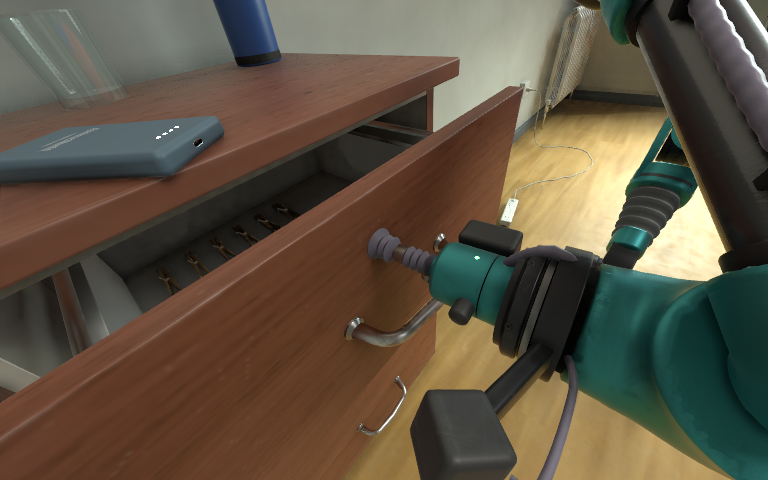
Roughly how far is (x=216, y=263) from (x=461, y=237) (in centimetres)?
39.2

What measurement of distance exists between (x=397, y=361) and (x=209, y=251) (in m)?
0.444

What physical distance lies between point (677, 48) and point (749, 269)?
0.082 meters

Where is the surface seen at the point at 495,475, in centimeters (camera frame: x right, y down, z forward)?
(3.3, 6.9, 8.2)

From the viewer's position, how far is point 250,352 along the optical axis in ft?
0.516

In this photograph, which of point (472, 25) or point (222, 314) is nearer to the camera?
point (222, 314)

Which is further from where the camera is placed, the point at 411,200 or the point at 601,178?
the point at 601,178

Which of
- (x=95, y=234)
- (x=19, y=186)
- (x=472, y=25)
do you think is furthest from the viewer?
(x=472, y=25)

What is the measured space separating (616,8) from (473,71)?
1390 millimetres

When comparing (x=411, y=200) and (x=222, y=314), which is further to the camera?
(x=411, y=200)

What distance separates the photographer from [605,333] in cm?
11.2

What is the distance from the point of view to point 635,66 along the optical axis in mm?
2250

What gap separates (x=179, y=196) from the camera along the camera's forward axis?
0.181 meters

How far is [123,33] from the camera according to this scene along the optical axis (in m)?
0.449

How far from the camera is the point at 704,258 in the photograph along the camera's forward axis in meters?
1.112

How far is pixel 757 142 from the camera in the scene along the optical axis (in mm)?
80

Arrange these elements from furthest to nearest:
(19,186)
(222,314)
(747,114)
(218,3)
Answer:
(218,3) → (19,186) → (222,314) → (747,114)

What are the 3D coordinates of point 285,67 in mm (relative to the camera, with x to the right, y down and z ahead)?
(-151, -265, 432)

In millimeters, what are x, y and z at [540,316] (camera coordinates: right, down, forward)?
(68, 33, 122)

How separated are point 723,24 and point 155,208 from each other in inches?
10.44

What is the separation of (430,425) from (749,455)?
91 millimetres

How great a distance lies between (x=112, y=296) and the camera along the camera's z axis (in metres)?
0.307

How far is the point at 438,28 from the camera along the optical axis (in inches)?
39.63
